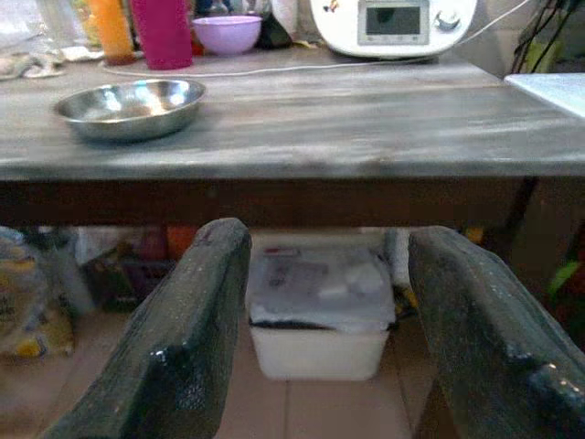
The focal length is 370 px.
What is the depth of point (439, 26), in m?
0.619
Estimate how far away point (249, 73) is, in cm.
60.4
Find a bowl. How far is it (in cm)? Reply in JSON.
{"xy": [130, 106], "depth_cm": 43.0}
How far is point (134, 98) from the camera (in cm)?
43.6
